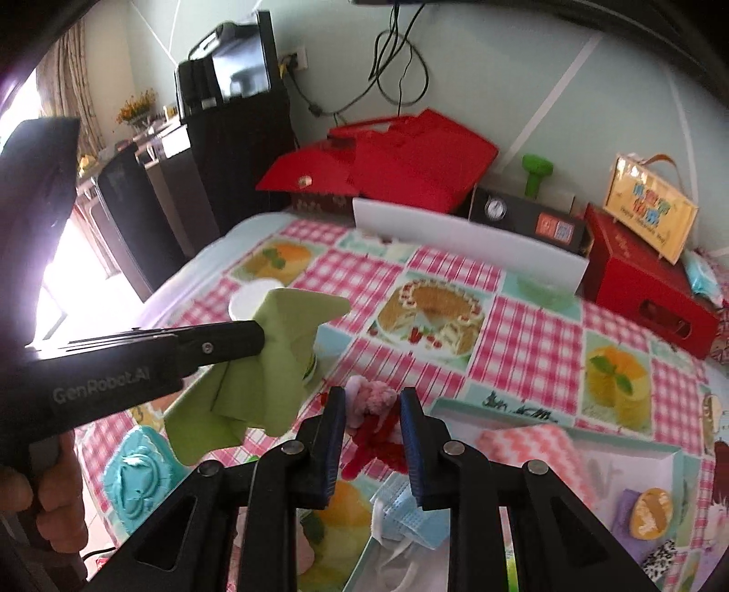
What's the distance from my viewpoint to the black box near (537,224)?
33 centimeters
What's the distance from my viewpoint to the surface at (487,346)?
27 centimeters
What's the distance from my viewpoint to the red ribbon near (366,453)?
11 centimeters
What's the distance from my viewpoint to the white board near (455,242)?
40 centimeters
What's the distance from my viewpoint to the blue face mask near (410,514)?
15 centimeters
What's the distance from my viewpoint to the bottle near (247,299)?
20 centimeters
